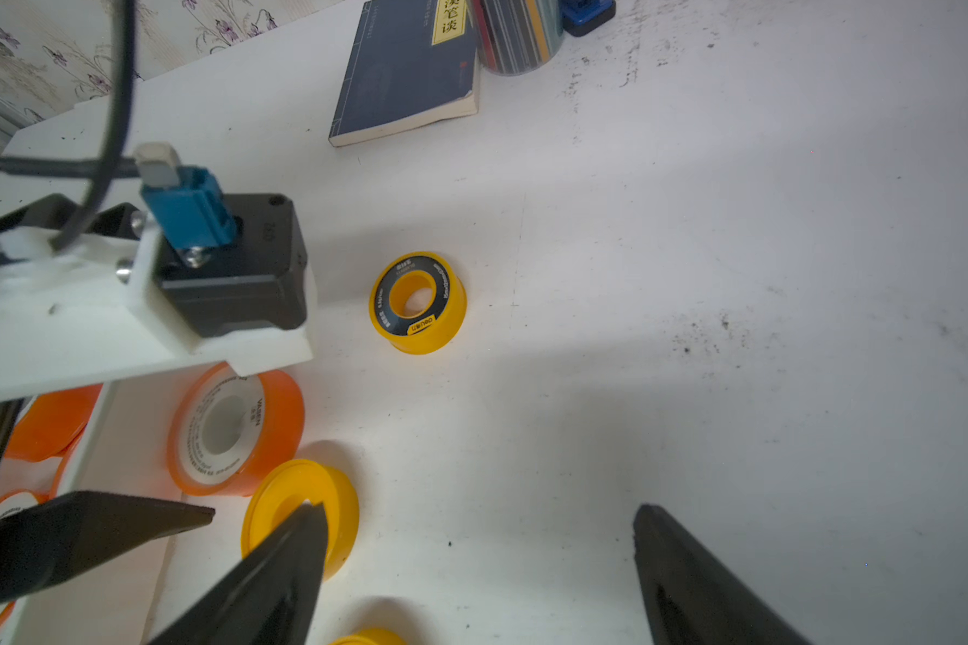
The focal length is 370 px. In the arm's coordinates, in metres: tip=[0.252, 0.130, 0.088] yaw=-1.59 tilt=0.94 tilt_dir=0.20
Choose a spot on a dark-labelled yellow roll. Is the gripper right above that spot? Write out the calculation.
Dark-labelled yellow roll: pixel (418, 301)
Going straight down, the gripper lands at: (523, 516)
Offset right in the picture ≈ -0.058 m
Offset up in the picture ≈ 0.109 m
Picture right, in the arm's axes = (cos(yaw), sin(yaw)) = (cos(-1.59), sin(-1.59)) = (-0.019, -1.000)
Picture up, in the arm's axes = (-sin(yaw), cos(yaw)) = (1.000, -0.019)
Move = offset right × picture right + offset up × picture up = -0.058 × (-0.019, -1.000) + 0.109 × (1.000, -0.019) = (0.110, 0.056) m
Goal = tip + move = (0.252, 0.130) + (0.110, 0.056) = (0.362, 0.186) m
Length of the move = √(0.110² + 0.056²) = 0.123 m
Lined up (within 0.02 m)? 0.123 ≥ 0.02, so no
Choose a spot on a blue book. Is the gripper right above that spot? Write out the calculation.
Blue book: pixel (406, 71)
Going straight down, the gripper lands at: (523, 516)
Offset right in the picture ≈ -0.082 m
Offset up in the picture ≈ 0.315 m
Picture right, in the arm's axes = (cos(yaw), sin(yaw)) = (cos(-1.59), sin(-1.59)) = (-0.019, -1.000)
Picture up, in the arm's axes = (-sin(yaw), cos(yaw)) = (1.000, -0.019)
Move = offset right × picture right + offset up × picture up = -0.082 × (-0.019, -1.000) + 0.315 × (1.000, -0.019) = (0.317, 0.076) m
Goal = tip + move = (0.252, 0.130) + (0.317, 0.076) = (0.569, 0.206) m
Length of the move = √(0.317² + 0.076²) = 0.326 m
Lined up (within 0.02 m)? 0.326 ≥ 0.02, so no
